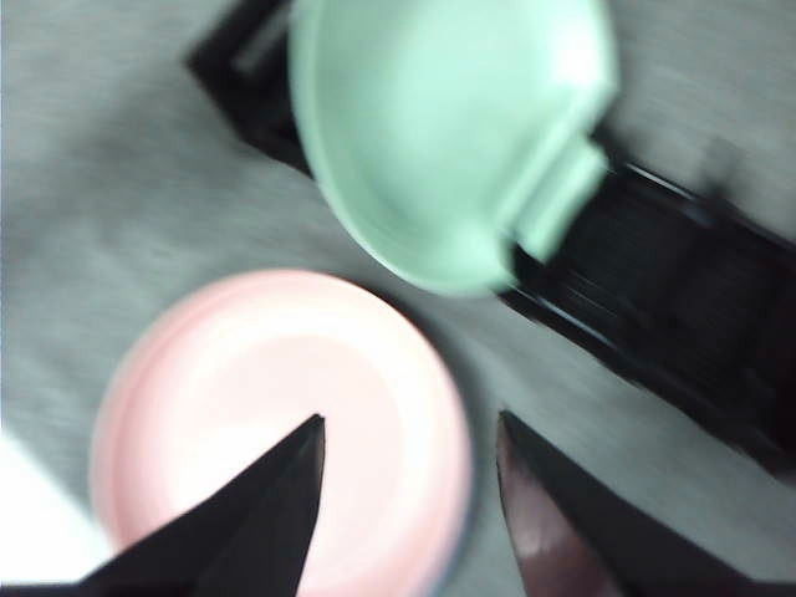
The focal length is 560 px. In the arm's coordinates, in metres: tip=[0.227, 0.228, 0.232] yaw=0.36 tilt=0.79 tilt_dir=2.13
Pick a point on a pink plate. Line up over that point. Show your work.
Pink plate: pixel (266, 348)
Going straight down, the gripper lands at: (479, 494)
Error right in the picture ≈ -0.126 m
Error up in the picture ≈ 0.085 m
Picture right, in the arm's axes = (cos(yaw), sin(yaw)) = (cos(0.36), sin(0.36)) = (0.936, 0.352)
Picture up, in the arm's axes = (-sin(yaw), cos(yaw)) = (-0.352, 0.936)
Move = error right × picture right + error up × picture up = -0.126 × (0.936, 0.352) + 0.085 × (-0.352, 0.936) = (-0.148, 0.035) m
Target = tip + move = (0.227, 0.228) + (-0.148, 0.035) = (0.079, 0.263) m
Distance to move = √((-0.148)² + 0.035²) = 0.152 m
Lined up before the move (within 0.02 m)? 0.152 ≥ 0.02, so no
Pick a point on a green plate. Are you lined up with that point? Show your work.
Green plate: pixel (445, 112)
Going straight down, the gripper lands at: (479, 494)
Error right in the picture ≈ -0.004 m
Error up in the picture ≈ 0.192 m
Picture right, in the arm's axes = (cos(yaw), sin(yaw)) = (cos(0.36), sin(0.36)) = (0.936, 0.352)
Picture up, in the arm's axes = (-sin(yaw), cos(yaw)) = (-0.352, 0.936)
Move = error right × picture right + error up × picture up = -0.004 × (0.936, 0.352) + 0.192 × (-0.352, 0.936) = (-0.071, 0.178) m
Target = tip + move = (0.227, 0.228) + (-0.071, 0.178) = (0.156, 0.406) m
Distance to move = √((-0.071)² + 0.178²) = 0.192 m
Lined up (within 0.02 m)? 0.192 ≥ 0.02, so no
